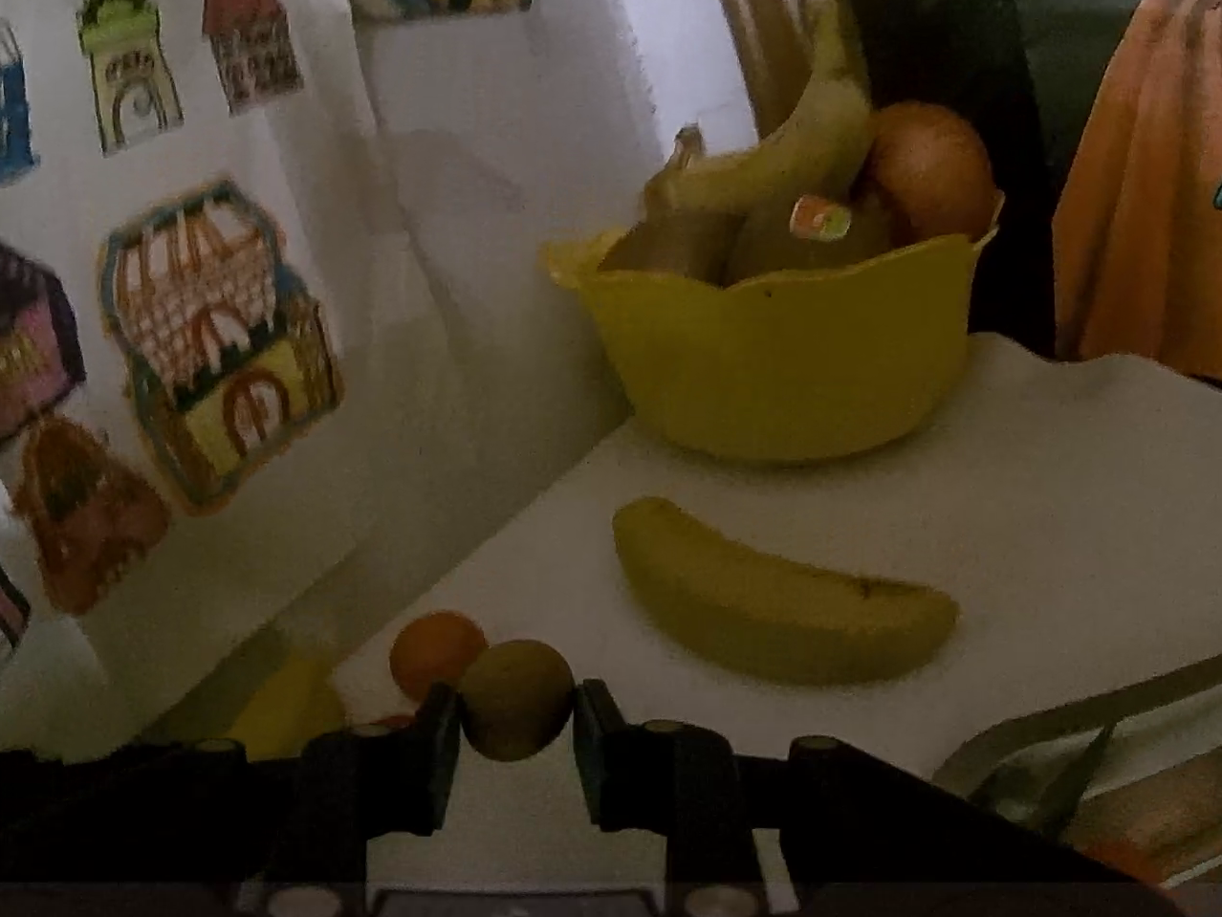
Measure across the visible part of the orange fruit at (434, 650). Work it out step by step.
Actual size ~ 3.3 cm
Endpoints: (401, 691), (464, 615)
Size in pixels = sqrt((464 - 401)**2 + (691 - 615)**2) = 99 px
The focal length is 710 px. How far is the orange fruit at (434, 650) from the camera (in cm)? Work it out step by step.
Depth = focal length * actual size / size in pixels = 710 * 3.3 / 99 = 23.7 cm
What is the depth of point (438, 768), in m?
0.106
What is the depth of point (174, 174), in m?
0.198
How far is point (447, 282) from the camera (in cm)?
29.2
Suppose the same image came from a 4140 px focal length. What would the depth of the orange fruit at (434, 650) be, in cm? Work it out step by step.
Depth = focal length * actual size / size in pixels = 4140 * 3.3 / 99 = 138.0 cm
